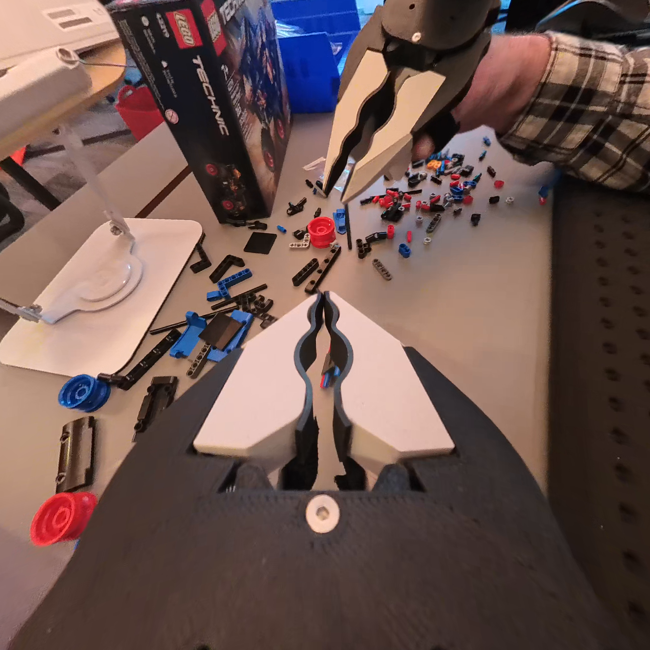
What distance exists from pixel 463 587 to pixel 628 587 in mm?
192

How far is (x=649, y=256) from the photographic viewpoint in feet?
0.777

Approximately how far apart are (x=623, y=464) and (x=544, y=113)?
0.279m

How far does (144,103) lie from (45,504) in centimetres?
267.0

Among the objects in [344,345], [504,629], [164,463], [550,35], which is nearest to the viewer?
[504,629]

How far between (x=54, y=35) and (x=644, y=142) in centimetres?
48.5

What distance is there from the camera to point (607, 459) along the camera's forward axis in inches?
6.62

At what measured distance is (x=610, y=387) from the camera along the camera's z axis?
18.8 centimetres

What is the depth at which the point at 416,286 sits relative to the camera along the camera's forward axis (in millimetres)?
276

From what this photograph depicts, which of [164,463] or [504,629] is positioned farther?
[164,463]

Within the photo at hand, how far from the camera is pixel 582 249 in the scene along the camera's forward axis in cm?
24.9

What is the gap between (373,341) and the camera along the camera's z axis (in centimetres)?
9.8

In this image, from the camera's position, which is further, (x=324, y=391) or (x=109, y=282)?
(x=109, y=282)

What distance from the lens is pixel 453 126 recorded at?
209 millimetres

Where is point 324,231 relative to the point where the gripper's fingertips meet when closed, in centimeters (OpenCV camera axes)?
(-0.1, -9.2, 16.2)

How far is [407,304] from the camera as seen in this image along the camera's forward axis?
0.266 m

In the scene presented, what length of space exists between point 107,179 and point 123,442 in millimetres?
457

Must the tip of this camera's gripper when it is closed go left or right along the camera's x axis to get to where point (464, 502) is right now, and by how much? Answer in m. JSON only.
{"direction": "right", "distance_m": 0.028}

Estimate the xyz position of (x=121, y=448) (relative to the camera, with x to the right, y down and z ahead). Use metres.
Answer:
(-0.171, 0.104, 0.229)

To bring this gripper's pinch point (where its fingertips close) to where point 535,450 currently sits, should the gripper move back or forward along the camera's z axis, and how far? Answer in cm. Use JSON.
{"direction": "forward", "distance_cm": 4.1}

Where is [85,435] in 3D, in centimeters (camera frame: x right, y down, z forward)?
(-20.2, 9.3, 23.0)

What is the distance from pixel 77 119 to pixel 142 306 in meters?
3.600

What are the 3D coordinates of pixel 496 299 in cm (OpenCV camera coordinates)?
(16.2, -2.4, 25.7)

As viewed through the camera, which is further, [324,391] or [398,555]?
[324,391]

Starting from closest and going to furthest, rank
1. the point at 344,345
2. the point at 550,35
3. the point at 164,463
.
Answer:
1. the point at 164,463
2. the point at 344,345
3. the point at 550,35

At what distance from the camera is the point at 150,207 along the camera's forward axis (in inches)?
15.95

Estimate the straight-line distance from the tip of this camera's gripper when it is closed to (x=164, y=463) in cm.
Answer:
10.8
